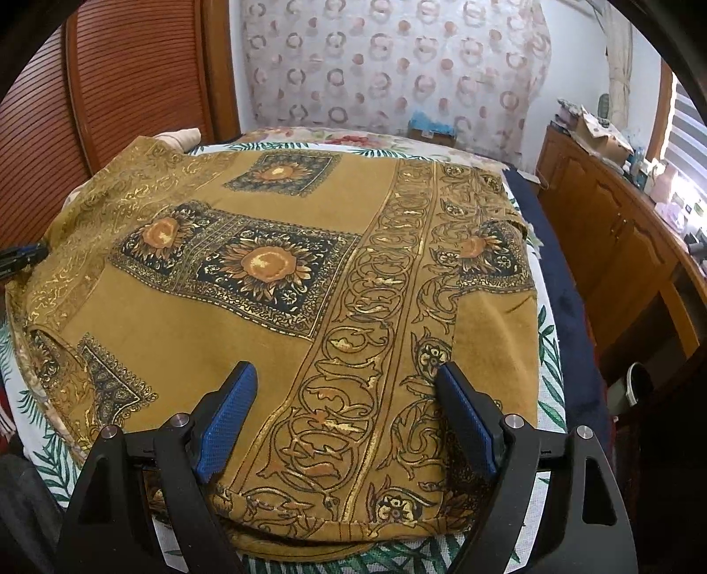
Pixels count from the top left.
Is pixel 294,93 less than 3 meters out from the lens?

yes

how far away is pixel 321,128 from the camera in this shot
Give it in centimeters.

Around 128.0 centimeters.

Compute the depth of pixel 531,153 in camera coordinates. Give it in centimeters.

Somewhere near 148.5 centimeters.

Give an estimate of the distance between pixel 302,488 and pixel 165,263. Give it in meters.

The distance is about 0.165 meters.

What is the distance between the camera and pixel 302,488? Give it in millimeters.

Around 77 millimeters.

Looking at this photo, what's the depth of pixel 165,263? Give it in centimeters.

16.0 centimeters from the camera.

